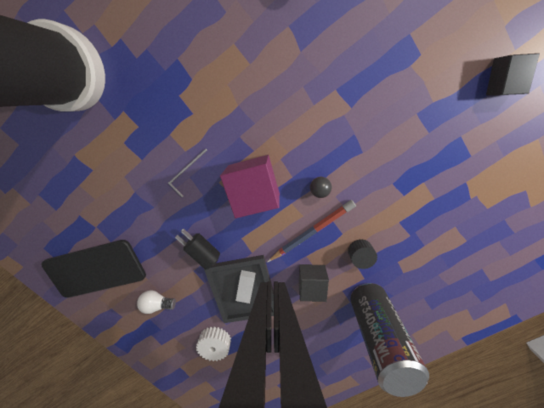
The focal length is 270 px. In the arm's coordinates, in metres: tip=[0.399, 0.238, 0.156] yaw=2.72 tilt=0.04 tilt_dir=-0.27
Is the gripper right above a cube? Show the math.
Cube: at (313, 283)
Where the gripper would land: (279, 163)
Error right in the picture ≈ 0.047 m
Error up in the picture ≈ -0.153 m
Picture right, in the arm's axes = (cos(yaw), sin(yaw)) = (cos(2.72), sin(2.72)) = (-0.912, 0.409)
Picture up, in the arm's axes = (-sin(yaw), cos(yaw)) = (-0.409, -0.912)
Move = error right × picture right + error up × picture up = 0.047 × (-0.912, 0.409) + (-0.153) × (-0.409, -0.912) = (0.020, 0.159) m
Target = tip + move = (0.399, 0.238) + (0.020, 0.159) = (0.419, 0.397) m
Distance to move = √(0.020² + 0.159²) = 0.160 m
Lined up (within 0.02 m)? 0.160 ≥ 0.02, so no
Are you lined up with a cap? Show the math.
Cap: at (362, 254)
Where the gripper would land: (279, 163)
Error right in the picture ≈ 0.111 m
Error up in the picture ≈ -0.117 m
Picture right, in the arm's axes = (cos(yaw), sin(yaw)) = (cos(2.72), sin(2.72)) = (-0.912, 0.409)
Picture up, in the arm's axes = (-sin(yaw), cos(yaw)) = (-0.409, -0.912)
Move = error right × picture right + error up × picture up = 0.111 × (-0.912, 0.409) + (-0.117) × (-0.409, -0.912) = (-0.053, 0.152) m
Target = tip + move = (0.399, 0.238) + (-0.053, 0.152) = (0.346, 0.390) m
Distance to move = √((-0.053)² + 0.152²) = 0.161 m
Lined up (within 0.02 m)? 0.161 ≥ 0.02, so no
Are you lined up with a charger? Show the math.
Charger: at (200, 249)
Where the gripper would land: (279, 163)
Error right in the picture ≈ -0.103 m
Error up in the picture ≈ -0.110 m
Picture right, in the arm's axes = (cos(yaw), sin(yaw)) = (cos(2.72), sin(2.72)) = (-0.912, 0.409)
Picture up, in the arm's axes = (-sin(yaw), cos(yaw)) = (-0.409, -0.912)
Move = error right × picture right + error up × picture up = -0.103 × (-0.912, 0.409) + (-0.110) × (-0.409, -0.912) = (0.139, 0.058) m
Target = tip + move = (0.399, 0.238) + (0.139, 0.058) = (0.538, 0.296) m
Distance to move = √(0.139² + 0.058²) = 0.151 m
Lined up (within 0.02 m)? 0.151 ≥ 0.02, so no
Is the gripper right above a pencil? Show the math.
Pencil: at (314, 229)
Where the gripper would land: (279, 163)
Error right in the picture ≈ 0.049 m
Error up in the picture ≈ -0.088 m
Picture right, in the arm's axes = (cos(yaw), sin(yaw)) = (cos(2.72), sin(2.72)) = (-0.912, 0.409)
Picture up, in the arm's axes = (-sin(yaw), cos(yaw)) = (-0.409, -0.912)
Move = error right × picture right + error up × picture up = 0.049 × (-0.912, 0.409) + (-0.088) × (-0.409, -0.912) = (-0.009, 0.100) m
Target = tip + move = (0.399, 0.238) + (-0.009, 0.100) = (0.390, 0.338) m
Distance to move = √((-0.009)² + 0.100²) = 0.100 m
Lined up (within 0.02 m)? 0.100 ≥ 0.02, so no
